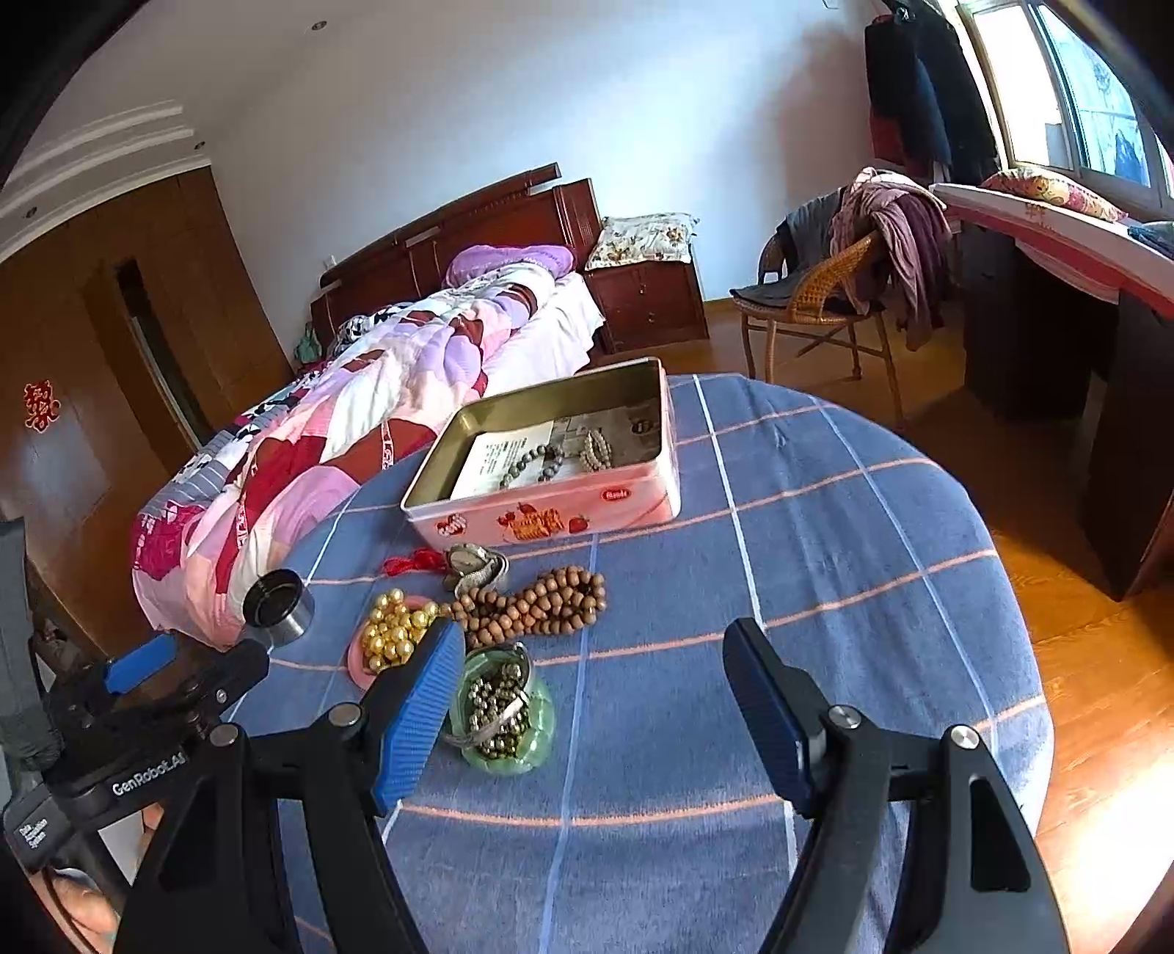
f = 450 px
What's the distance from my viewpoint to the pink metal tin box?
Its depth is about 378 mm.

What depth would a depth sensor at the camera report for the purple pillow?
About 1932 mm from the camera.

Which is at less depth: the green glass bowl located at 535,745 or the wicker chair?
Looks like the green glass bowl.

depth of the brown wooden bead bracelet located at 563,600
Approximately 241 mm.

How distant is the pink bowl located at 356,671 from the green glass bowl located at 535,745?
Around 149 mm, point to point.

